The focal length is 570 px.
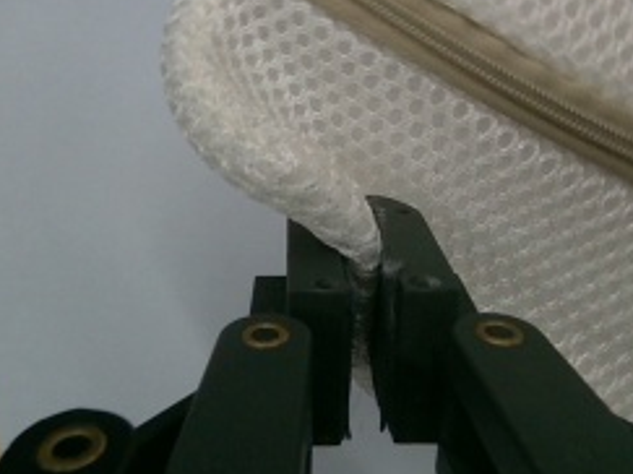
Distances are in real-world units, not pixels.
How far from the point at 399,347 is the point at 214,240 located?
0.128 metres

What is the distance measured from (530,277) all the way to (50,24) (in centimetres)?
25.9

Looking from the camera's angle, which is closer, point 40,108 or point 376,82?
point 376,82

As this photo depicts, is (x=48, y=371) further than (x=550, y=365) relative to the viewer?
Yes

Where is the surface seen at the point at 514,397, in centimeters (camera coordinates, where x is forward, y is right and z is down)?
(6.0, 2.1, 1.7)

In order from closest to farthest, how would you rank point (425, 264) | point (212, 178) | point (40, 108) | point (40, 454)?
point (40, 454) < point (425, 264) < point (212, 178) < point (40, 108)

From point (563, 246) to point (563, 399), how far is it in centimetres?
7.4

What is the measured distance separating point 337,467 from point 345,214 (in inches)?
3.64

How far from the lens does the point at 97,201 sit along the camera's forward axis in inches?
8.60

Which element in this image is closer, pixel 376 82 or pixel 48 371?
pixel 376 82

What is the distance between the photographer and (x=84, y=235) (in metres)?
0.213

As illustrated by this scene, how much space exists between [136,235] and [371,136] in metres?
0.121

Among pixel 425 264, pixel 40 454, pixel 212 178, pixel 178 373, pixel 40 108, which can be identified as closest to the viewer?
pixel 40 454

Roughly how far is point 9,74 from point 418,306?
10.46 inches

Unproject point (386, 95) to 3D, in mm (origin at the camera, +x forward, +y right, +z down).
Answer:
(111, 14, -28)

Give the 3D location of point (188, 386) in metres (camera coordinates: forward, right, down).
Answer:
(0.177, -0.040, 0.047)

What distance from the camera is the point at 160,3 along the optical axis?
10.39 inches

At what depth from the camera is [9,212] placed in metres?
0.229

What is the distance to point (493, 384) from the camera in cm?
6.3

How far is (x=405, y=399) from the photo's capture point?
0.080 m

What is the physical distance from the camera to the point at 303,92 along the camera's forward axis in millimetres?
110

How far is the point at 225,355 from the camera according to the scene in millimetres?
67

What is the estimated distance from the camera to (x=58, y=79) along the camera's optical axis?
25.7 centimetres
